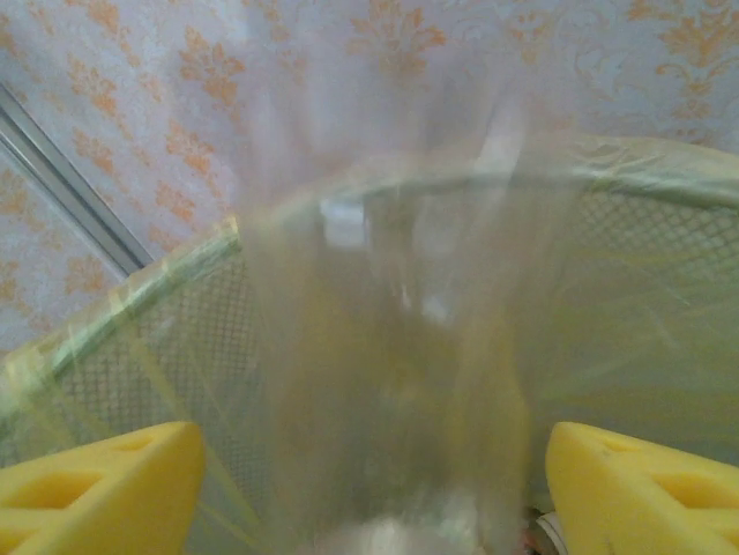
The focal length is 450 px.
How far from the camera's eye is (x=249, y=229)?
0.158 metres

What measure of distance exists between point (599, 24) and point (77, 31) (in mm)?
359

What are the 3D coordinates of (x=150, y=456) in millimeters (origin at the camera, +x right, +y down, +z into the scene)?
(-37, 30, 74)

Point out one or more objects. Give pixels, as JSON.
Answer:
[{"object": "blurred clear bottle", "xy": [381, 382]}]

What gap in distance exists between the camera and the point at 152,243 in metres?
0.554

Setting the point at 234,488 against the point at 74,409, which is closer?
the point at 74,409

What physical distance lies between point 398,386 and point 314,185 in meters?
0.105

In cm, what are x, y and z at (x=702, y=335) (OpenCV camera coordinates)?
(9.3, 1.8, 12.6)

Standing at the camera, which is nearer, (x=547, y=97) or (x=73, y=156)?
(x=547, y=97)

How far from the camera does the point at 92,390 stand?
0.470 feet

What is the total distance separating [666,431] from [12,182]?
23.51 inches

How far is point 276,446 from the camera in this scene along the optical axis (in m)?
0.202

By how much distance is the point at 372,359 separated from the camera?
0.202m

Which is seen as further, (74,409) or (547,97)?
(547,97)

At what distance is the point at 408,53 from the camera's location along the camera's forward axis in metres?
0.244

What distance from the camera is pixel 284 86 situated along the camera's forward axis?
0.295 m

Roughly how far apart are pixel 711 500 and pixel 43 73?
518 millimetres

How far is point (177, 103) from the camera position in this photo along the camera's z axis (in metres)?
0.350
